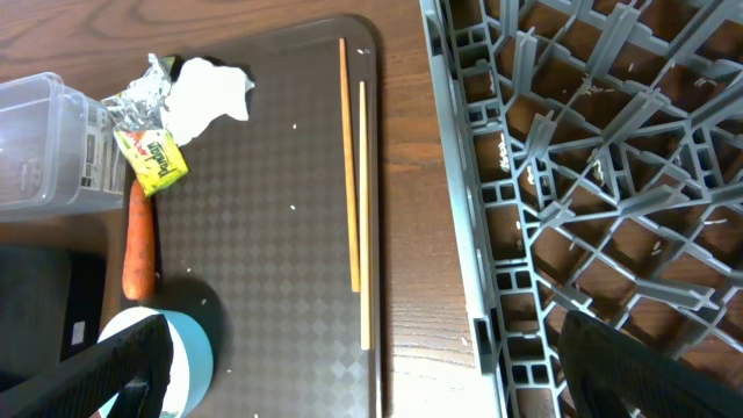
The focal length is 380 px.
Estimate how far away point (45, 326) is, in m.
0.456
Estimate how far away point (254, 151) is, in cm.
38.6
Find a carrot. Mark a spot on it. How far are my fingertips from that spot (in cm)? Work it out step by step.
Where the fingertips would meet: at (367, 345), depth ≈ 9.5 cm
Carrot: at (137, 278), depth ≈ 38.5 cm
Forward = object depth − fingertip depth = 38.5 − 9.5 = 29.0 cm
Right of the fingertips ≈ -23.7 cm
Down from the fingertips ≈ 3.8 cm
Distance = √(forward² + right² + down²) = √(29.0² + (-23.7)² + 3.8²) = 37.6 cm
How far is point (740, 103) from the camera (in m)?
0.226
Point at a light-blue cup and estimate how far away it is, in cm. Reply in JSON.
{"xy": [192, 367], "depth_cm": 32.9}
